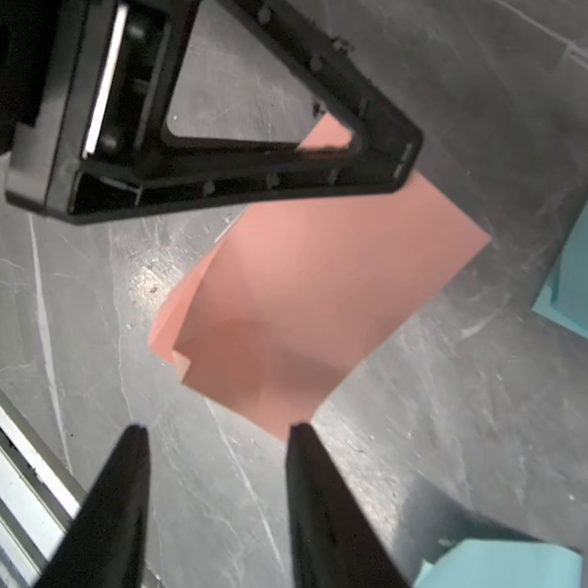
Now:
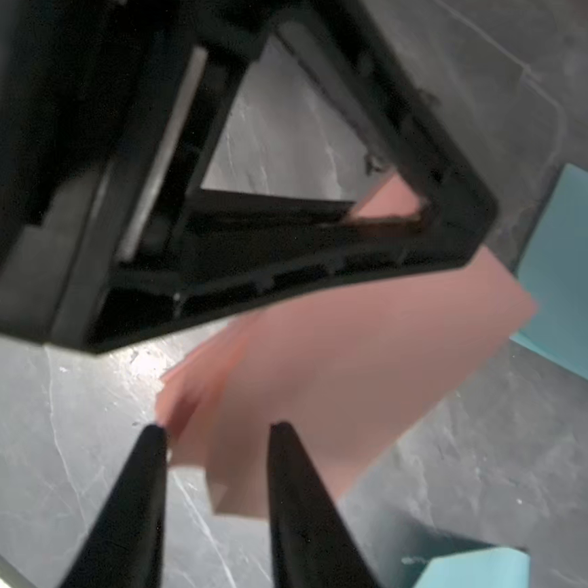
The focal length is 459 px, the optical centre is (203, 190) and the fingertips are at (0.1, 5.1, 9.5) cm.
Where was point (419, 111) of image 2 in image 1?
[325, 51]
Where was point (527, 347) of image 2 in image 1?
[576, 332]
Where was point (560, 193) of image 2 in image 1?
out of view
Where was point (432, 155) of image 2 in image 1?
[344, 89]
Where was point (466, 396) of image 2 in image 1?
[507, 379]
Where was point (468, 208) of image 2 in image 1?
[392, 137]
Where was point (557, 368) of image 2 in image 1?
out of view
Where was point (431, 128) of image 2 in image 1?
[340, 66]
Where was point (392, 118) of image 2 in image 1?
[302, 60]
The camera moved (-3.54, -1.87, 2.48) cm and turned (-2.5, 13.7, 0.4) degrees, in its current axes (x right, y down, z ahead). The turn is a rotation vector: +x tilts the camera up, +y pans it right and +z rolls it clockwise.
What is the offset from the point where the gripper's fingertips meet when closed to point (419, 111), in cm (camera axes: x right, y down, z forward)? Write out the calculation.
Same point in image 1: (325, 51)
Lens distortion: small
With the camera's turn undone = (325, 51) rotated by (2.5, -13.7, -0.4) degrees = (212, 33)
Disparity in x = 212 − 419 = -207 px
Pixels from centre = 212 − 203 = 9 px
Depth = (focal length × move right − pixels from centre × move ahead) ÷ disparity = (459 × (-3.54) − 9 × 2.48) ÷ (-207) = (-1624.86 − 22.32) ÷ (-207) = -1647.18 ÷ (-207) = 8.0 cm
Right of the camera = (x − centre x) × depth ÷ focal length = (419 − 203) × 8.0 ÷ 459 = 3.8 cm
Down from the camera = (y − centre y) × depth ÷ focal length = (111 − 190) × 8.0 ÷ 459 = -1.4 cm
Offset = (right, down, depth) − fingertips = (3.8, -1.4, 8.0) − (0.1, 5.1, 9.5) = (3.7, -6.5, -1.5) cm
Would the fingertips close on that exact spot? no
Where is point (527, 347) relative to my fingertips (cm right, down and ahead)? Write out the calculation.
Same point in image 1: (576, 332)
Lens distortion: small
With the camera's turn undone = (576, 332) rotated by (2.5, -13.7, -0.4) degrees = (419, 290)
Disparity in x = 419 − 527 = -108 px
Pixels from centre = 419 − 203 = 216 px
Depth = (focal length × move right − pixels from centre × move ahead) ÷ disparity = (459 × (-3.54) − 216 × 2.48) ÷ (-108) = (-1624.86 − 535.68) ÷ (-108) = -2160.54 ÷ (-108) = 20.0 cm
Right of the camera ≈ 14.1 cm
Down from the camera ≈ 6.4 cm
Offset = (right, down, depth) − fingertips = (14.1, 6.4, 20.0) − (0.1, 5.1, 9.5) = (14.0, 1.3, 10.5) cm
Would the fingertips close on that exact spot? no
